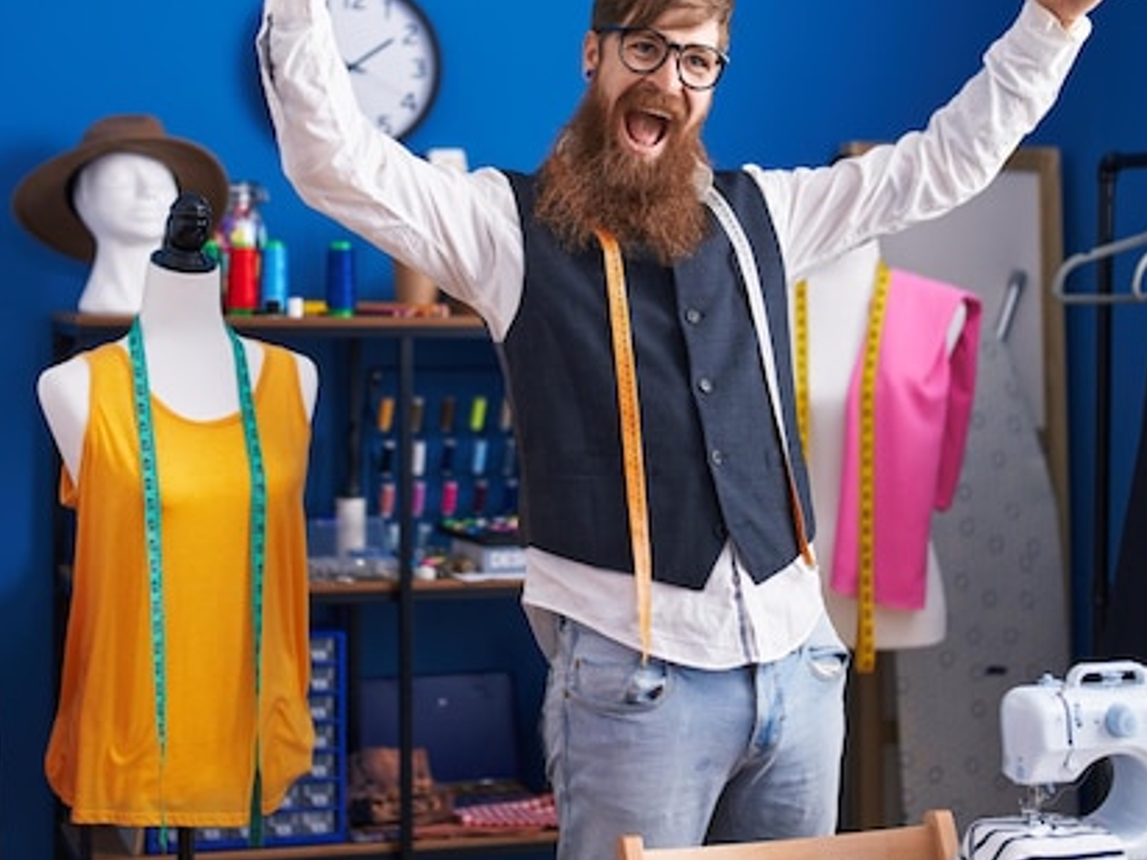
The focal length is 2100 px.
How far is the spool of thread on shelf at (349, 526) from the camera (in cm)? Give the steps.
Edges: (351, 495), (351, 555)
True span: about 12.1 cm
Apparent span = 555 - 495 = 60 px
Depth = focal length * true span / apparent span = 2100 * 12.1 / 60 = 423.5 cm
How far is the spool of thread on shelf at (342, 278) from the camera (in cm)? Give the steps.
Edges: (341, 240), (340, 316)
True span: about 15.4 cm
Apparent span = sqrt((341 - 340)^2 + (316 - 240)^2) = 76 px
Depth = focal length * true span / apparent span = 2100 * 15.4 / 76 = 425.5 cm
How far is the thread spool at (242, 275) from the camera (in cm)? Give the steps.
Edges: (243, 247), (241, 312)
True span: about 13.1 cm
Apparent span = sqrt((243 - 241)^2 + (312 - 247)^2) = 65 px
Depth = focal length * true span / apparent span = 2100 * 13.1 / 65 = 423.2 cm
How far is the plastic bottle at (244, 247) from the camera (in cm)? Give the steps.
Edges: (243, 181), (243, 313)
True span: about 26.3 cm
Apparent span = 313 - 181 = 132 px
Depth = focal length * true span / apparent span = 2100 * 26.3 / 132 = 418.4 cm
